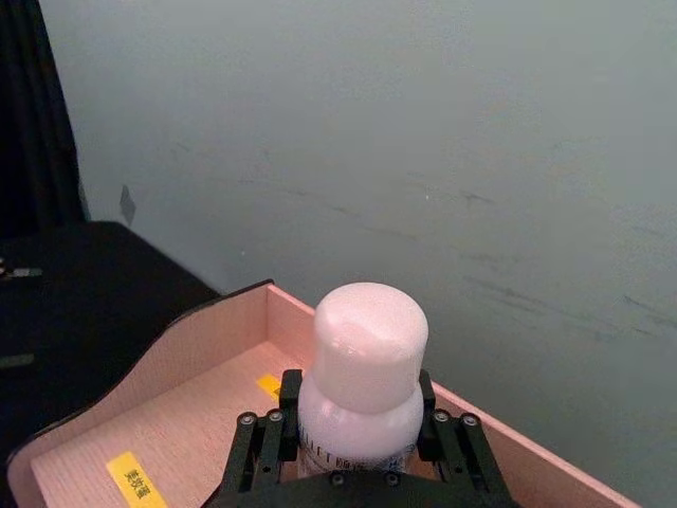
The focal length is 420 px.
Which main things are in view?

white bottle, black gripper, wooden tray, yellow labels, grey wall, black cloth

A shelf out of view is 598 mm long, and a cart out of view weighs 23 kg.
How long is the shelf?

598 mm

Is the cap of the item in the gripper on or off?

on

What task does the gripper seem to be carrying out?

picking up or placing a bottle

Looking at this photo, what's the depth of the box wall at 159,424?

The distance between the camera and the box wall at 159,424 comes out to 26.5 cm.

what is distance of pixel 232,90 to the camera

The range from the camera to pixel 232,90 is 43.5 cm.

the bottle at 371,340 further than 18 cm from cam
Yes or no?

no

